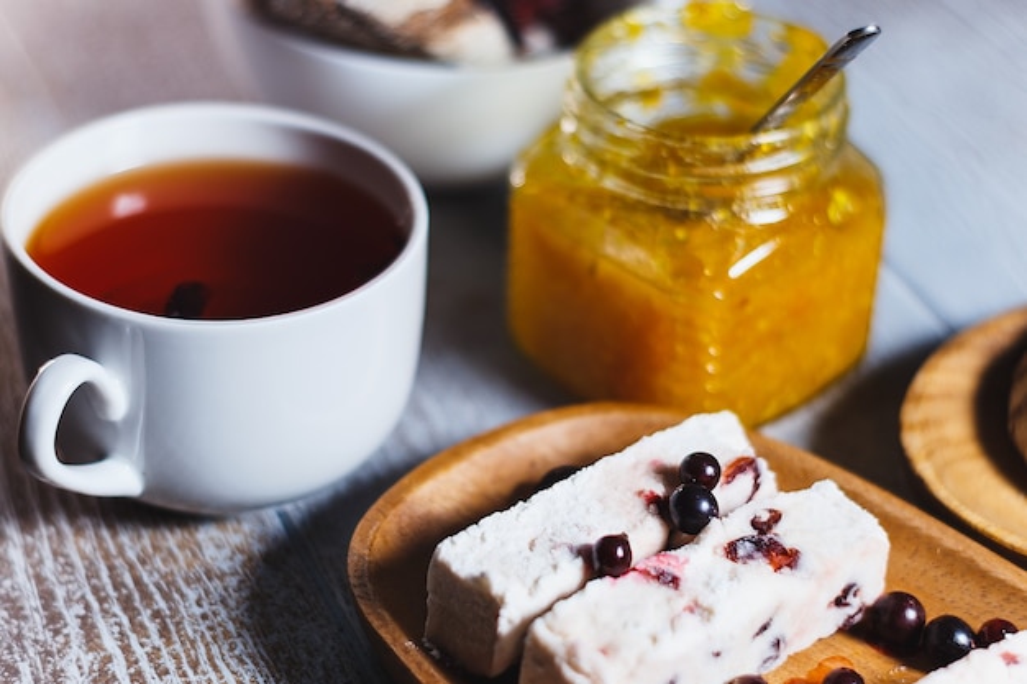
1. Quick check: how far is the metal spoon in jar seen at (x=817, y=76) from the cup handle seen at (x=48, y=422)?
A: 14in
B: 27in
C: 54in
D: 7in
D
